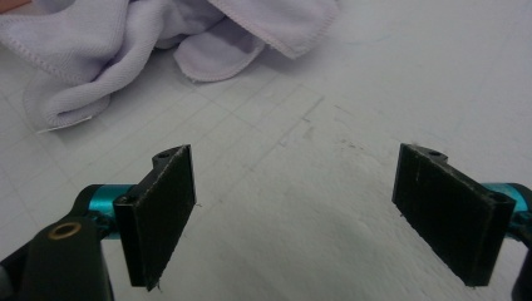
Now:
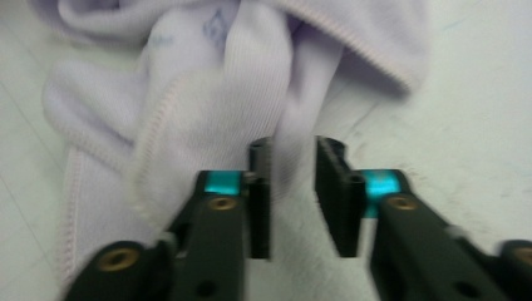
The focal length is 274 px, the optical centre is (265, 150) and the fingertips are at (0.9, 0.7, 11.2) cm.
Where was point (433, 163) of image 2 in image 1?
[369, 137]
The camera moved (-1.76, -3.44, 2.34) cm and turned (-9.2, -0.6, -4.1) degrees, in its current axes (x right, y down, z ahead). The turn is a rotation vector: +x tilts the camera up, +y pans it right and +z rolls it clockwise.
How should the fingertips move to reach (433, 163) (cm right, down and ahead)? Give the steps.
Match in image 1: (369, 137)
Lens distortion: small
With the camera's turn undone = (369, 137) rotated by (9.2, 0.6, 4.1) degrees = (377, 100)
Parallax in y = 100 - 163 = -63 px
Pixels from centre = 100 - 150 = -50 px
Depth = (focal length * move down - pixels from centre * move ahead) / parallax = (274 * (-3.44) - (-50) * 2.34) / (-63) = (-942.56 - (-117)) / (-63) = -825.56 / (-63) = 13.1 cm
Right of the camera = (x - centre x) * depth / focal length = (433 - 265) * 13.1 / 274 = 8.0 cm
Down from the camera = (y - centre y) * depth / focal length = (163 - 150) * 13.1 / 274 = 0.6 cm
Offset = (right, down, depth) - fingertips = (8.0, 0.6, 13.1) - (0.9, 0.7, 11.2) = (7.1, -0.1, 1.9) cm
Between the fingers? no
